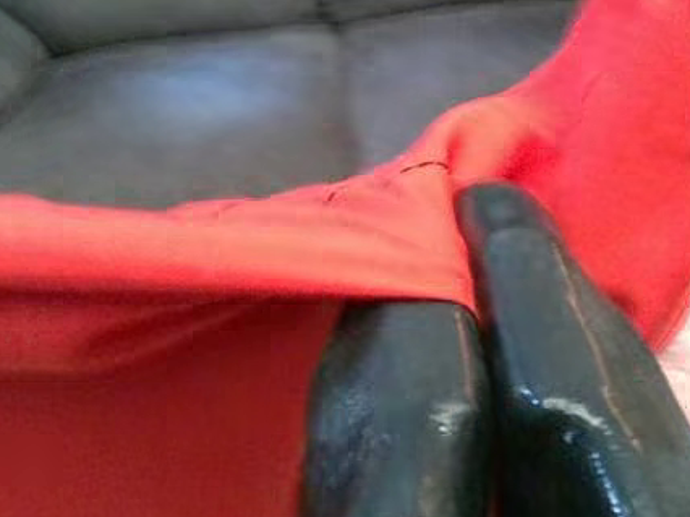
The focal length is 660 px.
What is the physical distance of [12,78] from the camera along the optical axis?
3.134ft

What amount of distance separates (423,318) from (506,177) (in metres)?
0.049

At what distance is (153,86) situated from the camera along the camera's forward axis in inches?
35.01

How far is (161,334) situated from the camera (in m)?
0.075

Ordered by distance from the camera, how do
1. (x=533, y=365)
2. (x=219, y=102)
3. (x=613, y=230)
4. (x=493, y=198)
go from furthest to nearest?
(x=219, y=102) → (x=613, y=230) → (x=493, y=198) → (x=533, y=365)

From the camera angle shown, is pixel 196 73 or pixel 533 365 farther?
pixel 196 73

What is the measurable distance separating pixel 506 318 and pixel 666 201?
0.060m

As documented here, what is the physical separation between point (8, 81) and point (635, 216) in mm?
1025

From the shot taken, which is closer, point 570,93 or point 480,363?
point 480,363

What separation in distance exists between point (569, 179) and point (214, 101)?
0.797 metres

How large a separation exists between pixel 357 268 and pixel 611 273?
0.054m

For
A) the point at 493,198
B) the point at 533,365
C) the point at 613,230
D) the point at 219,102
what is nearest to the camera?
the point at 533,365

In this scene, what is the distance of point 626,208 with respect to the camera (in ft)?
0.339

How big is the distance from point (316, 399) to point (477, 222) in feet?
0.093

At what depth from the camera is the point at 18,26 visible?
102.5 cm

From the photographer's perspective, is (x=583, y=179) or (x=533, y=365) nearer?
(x=533, y=365)

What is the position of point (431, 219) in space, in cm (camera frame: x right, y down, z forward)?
(1.0, -0.5, 7.6)

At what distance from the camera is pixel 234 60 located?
93.0 centimetres

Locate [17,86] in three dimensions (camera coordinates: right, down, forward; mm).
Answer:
(-472, -248, 955)

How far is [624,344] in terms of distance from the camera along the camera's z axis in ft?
0.197

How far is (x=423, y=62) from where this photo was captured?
2.871 feet

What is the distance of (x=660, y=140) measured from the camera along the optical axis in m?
0.106

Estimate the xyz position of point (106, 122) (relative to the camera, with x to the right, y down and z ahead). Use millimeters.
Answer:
(-305, -174, 846)
